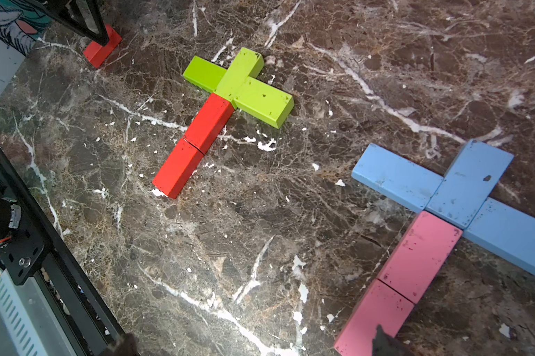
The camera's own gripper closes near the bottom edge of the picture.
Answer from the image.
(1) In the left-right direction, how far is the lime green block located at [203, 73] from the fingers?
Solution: Left: 62 mm.
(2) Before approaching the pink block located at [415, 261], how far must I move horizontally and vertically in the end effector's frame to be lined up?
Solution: Right: 121 mm, then down: 21 mm.
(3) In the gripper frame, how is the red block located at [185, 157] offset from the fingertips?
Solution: Left: 78 mm, then up: 20 mm, then forward: 200 mm.
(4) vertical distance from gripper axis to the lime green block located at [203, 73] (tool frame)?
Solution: Up: 102 mm.
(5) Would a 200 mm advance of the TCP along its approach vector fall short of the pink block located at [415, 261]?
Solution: No.
